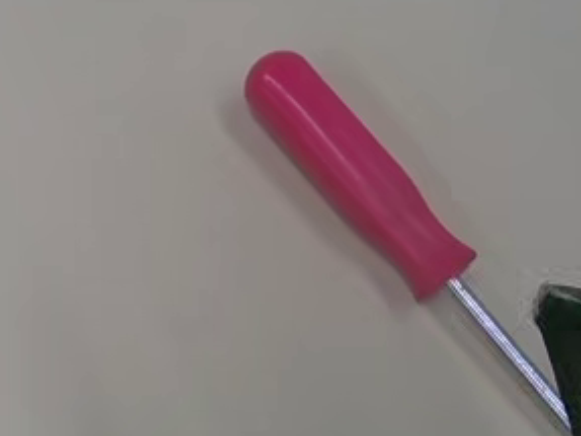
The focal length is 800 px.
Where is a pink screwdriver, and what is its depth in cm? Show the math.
Location: (298, 106)
Endpoints: (393, 262), (438, 222)
Apparent span = √((438 - 393)² + (262 - 222)²) = 60 px
Physical span ≈ 1.7 cm
Distance from the camera = focal length × physical span / apparent span = 800 × 1.7 / 60 = 22.7 cm
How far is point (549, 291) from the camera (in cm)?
9.9
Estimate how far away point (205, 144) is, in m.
0.254
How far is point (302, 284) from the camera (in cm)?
23.4
